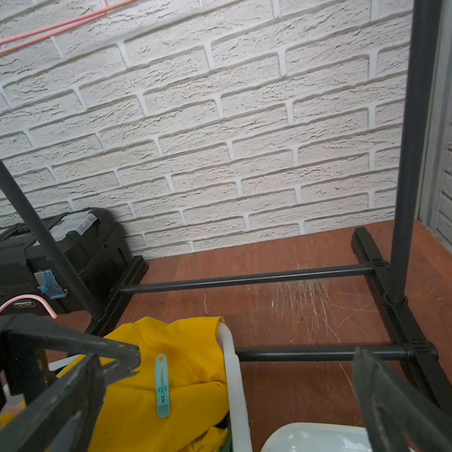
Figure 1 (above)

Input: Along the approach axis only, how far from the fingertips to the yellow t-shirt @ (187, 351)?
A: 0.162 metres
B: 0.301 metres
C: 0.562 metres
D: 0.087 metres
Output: A
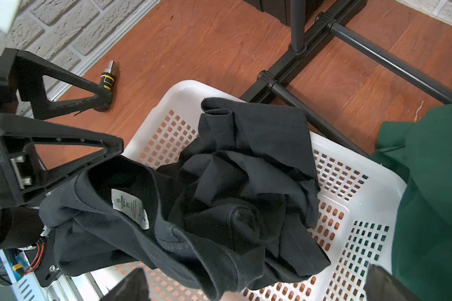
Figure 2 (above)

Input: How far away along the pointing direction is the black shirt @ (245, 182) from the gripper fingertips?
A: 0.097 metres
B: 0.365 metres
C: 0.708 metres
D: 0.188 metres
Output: D
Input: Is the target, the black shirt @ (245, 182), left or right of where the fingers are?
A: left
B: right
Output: A
